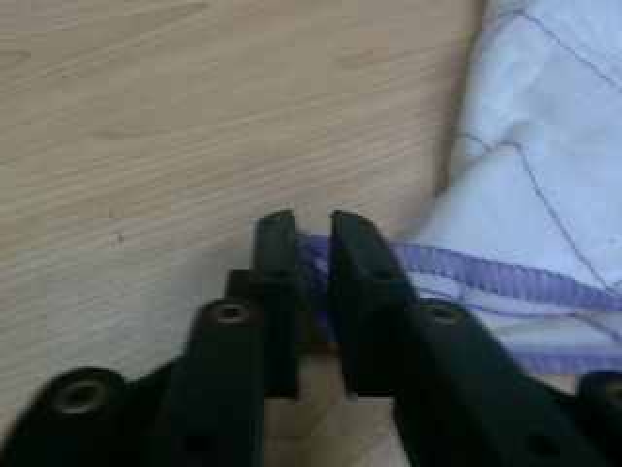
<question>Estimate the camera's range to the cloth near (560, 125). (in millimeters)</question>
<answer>144 millimeters</answer>
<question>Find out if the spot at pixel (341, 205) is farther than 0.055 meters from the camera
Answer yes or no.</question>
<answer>Yes</answer>
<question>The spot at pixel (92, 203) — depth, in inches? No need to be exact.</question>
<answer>5 inches</answer>
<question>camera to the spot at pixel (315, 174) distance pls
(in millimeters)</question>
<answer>139 millimeters</answer>
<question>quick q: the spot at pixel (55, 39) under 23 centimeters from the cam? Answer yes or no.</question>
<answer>Yes</answer>
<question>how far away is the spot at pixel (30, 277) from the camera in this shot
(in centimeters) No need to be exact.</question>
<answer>11 centimeters</answer>
